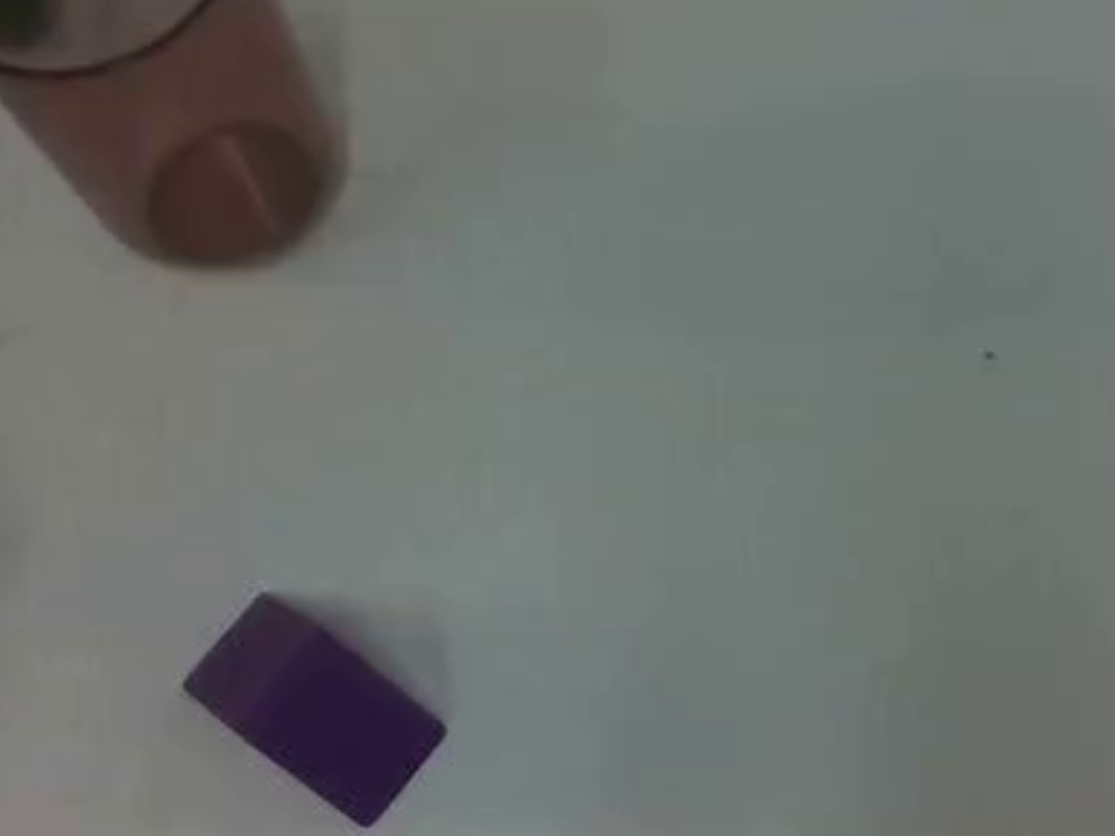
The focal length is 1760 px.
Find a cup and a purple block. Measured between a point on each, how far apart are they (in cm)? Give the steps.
Cup: pixel (137, 53), depth ≈ 36.5 cm
Purple block: pixel (317, 709), depth ≈ 38.4 cm
Gap across the image ≈ 14.0 cm
Depth gap = 38.4 − 36.5 = 1.9 cm
Distance = √(gap across the image² + depth gap²) = √(14.0² + 1.9²) = 14.1 cm
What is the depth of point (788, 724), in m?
0.404
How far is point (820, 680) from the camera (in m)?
0.408
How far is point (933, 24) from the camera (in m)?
0.474
